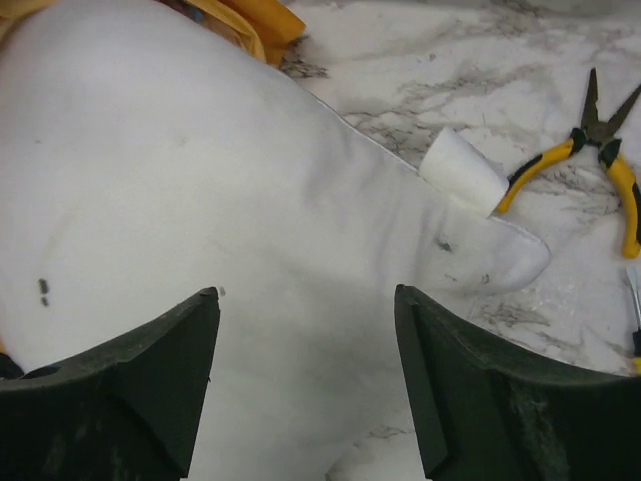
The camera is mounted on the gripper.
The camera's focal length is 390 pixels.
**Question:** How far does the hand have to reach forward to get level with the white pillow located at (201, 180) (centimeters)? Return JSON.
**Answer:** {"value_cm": 7.5}

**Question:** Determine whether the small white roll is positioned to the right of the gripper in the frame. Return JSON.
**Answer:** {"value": true}

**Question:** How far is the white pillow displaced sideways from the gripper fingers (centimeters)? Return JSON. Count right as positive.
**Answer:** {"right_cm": -5.7}

